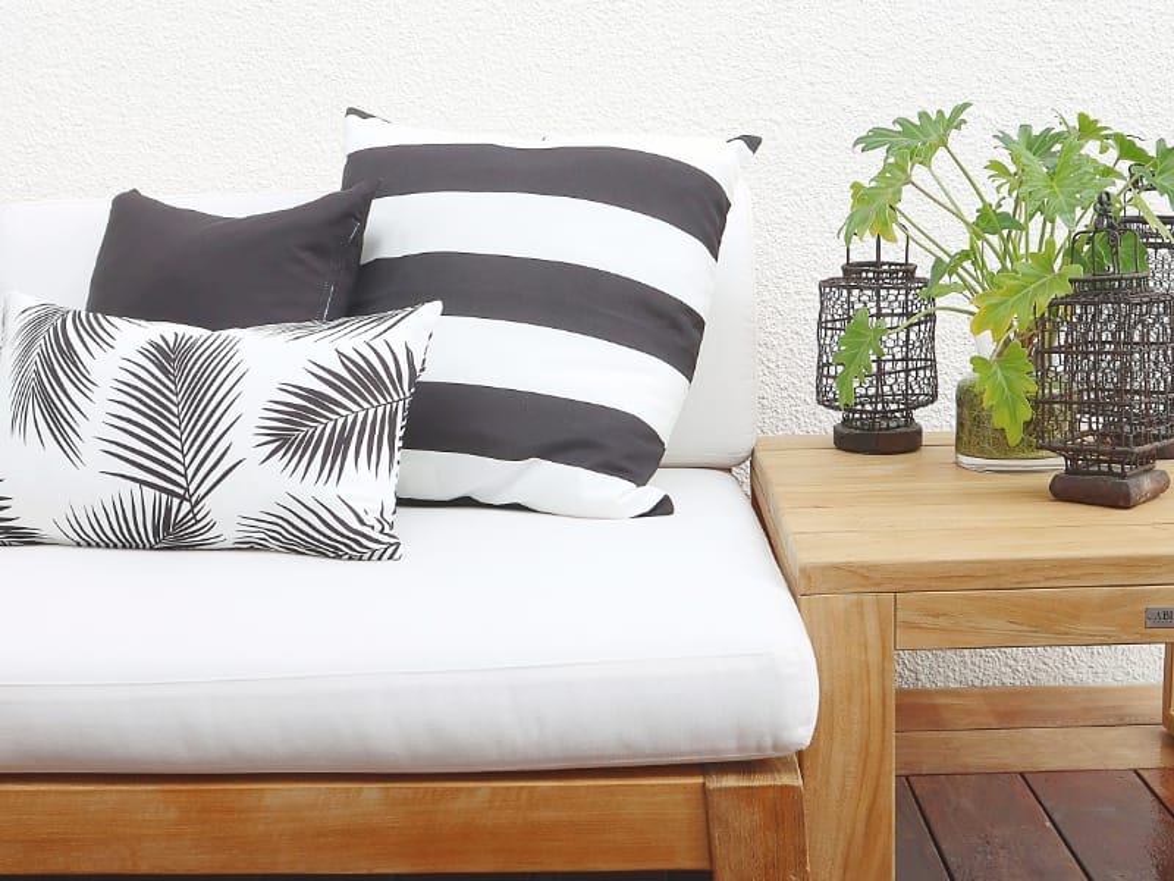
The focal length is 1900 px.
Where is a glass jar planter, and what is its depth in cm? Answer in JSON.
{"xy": [991, 438], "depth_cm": 242.5}
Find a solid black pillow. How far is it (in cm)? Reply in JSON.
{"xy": [231, 263], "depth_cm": 238.1}
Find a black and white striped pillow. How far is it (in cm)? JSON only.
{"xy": [543, 304], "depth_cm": 234.5}
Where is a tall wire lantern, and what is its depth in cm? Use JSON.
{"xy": [890, 369], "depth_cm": 261.7}
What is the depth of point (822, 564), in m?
2.06
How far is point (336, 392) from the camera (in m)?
2.19
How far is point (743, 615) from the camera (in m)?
2.02
